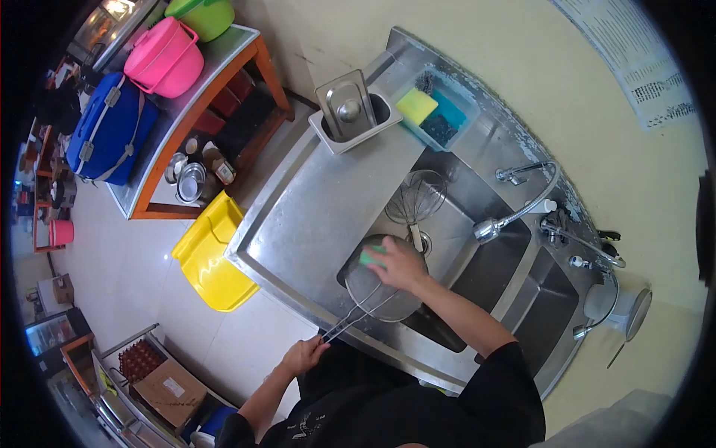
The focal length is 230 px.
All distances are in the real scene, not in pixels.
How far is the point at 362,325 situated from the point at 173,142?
842mm

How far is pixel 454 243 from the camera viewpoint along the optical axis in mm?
966

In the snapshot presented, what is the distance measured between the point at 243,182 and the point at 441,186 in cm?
119.0

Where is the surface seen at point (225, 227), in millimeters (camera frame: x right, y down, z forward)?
(-531, 0, 759)

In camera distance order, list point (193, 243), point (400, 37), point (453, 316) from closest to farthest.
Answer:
point (453, 316)
point (400, 37)
point (193, 243)

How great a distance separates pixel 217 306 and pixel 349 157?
809 mm

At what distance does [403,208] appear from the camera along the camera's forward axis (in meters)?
0.87

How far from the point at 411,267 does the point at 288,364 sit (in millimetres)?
358

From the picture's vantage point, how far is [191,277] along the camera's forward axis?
0.75 metres

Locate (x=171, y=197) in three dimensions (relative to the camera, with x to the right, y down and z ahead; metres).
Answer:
(-1.099, -0.167, 0.957)

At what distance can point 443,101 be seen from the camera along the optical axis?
567mm

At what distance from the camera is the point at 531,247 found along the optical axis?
23.79 inches

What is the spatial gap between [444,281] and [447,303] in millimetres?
487

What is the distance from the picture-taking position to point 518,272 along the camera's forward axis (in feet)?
1.96

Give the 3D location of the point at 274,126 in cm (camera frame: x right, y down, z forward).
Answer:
(-55.9, -62.5, 125.1)

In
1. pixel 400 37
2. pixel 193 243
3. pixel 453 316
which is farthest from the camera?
pixel 193 243

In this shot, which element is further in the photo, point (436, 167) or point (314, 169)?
point (436, 167)

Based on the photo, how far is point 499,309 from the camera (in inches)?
23.22

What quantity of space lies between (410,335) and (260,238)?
18.32 inches

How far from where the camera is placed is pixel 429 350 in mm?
569

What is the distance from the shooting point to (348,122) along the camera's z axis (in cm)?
48.6

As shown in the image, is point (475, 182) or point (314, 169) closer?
point (314, 169)
